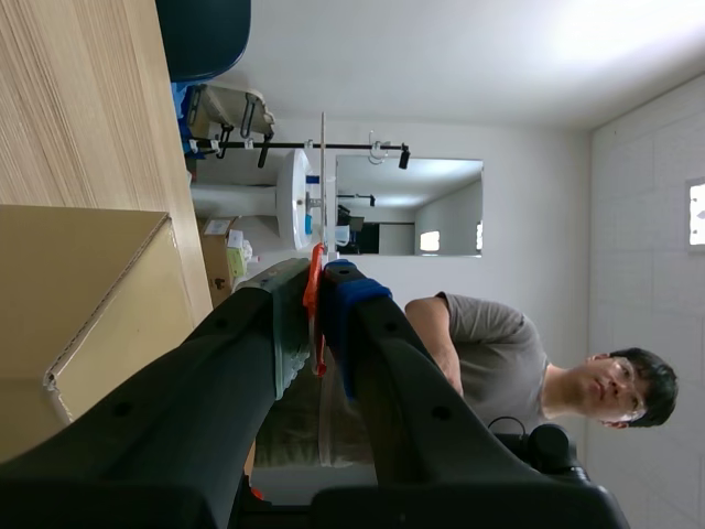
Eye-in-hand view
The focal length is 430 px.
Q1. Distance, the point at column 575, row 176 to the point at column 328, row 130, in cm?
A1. 147.5 centimeters

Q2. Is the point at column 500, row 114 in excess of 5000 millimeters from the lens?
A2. No

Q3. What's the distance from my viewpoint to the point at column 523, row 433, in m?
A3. 1.022 meters

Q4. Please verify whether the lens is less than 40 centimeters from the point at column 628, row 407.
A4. No

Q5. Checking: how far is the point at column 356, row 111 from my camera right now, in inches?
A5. 91.8 inches

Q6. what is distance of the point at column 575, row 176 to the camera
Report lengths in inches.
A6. 99.6 inches

